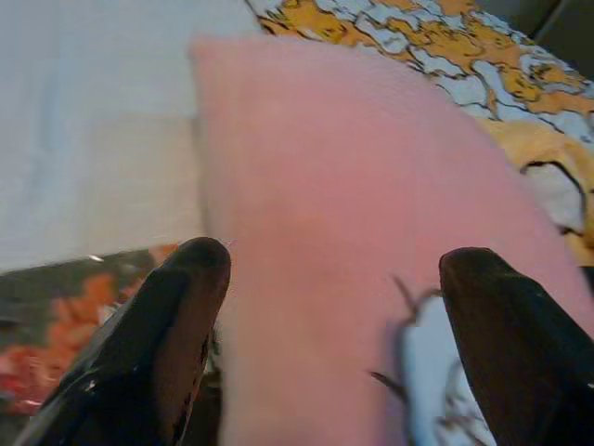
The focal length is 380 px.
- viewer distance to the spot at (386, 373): 6 inches
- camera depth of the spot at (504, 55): 31 inches
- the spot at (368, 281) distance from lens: 7 inches
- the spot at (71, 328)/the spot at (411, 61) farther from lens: the spot at (411, 61)
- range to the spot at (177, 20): 22 inches
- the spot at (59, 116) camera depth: 14 inches
